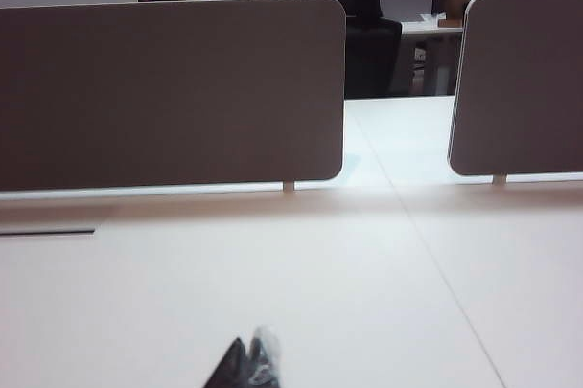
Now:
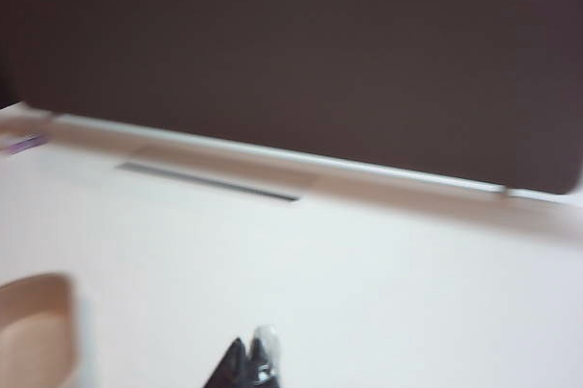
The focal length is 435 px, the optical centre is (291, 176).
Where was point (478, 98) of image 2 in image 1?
[246, 108]
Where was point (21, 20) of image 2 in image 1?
out of view
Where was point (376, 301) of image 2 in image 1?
[181, 297]
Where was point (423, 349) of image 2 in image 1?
[225, 322]
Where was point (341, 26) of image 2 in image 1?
[110, 55]
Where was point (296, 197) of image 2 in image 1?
[93, 229]
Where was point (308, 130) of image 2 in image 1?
[98, 162]
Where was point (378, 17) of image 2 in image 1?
[143, 45]
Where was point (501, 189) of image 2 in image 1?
[281, 186]
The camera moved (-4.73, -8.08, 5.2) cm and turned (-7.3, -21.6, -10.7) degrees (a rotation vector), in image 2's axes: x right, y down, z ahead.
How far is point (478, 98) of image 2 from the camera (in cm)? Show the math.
Match in image 1: (246, 108)
Lens distortion: small
Without the rotation = (246, 108) rotated by (7.3, 21.6, 10.7) degrees = (434, 54)
Parallax in x = 434 - 478 = -44 px
Pixels from centre = 434 - 291 = 143 px
Depth = (focal length * move right - pixels from centre * move ahead) / parallax = (435 * (-4.73) - 143 * 5.2) / (-44) = (-2057.55 - 743.6) / (-44) = -2801.15 / (-44) = 63.7 cm
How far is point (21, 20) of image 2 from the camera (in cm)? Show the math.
Match in image 1: out of view, so can't triangulate
Estimated depth ~ 91.8 cm
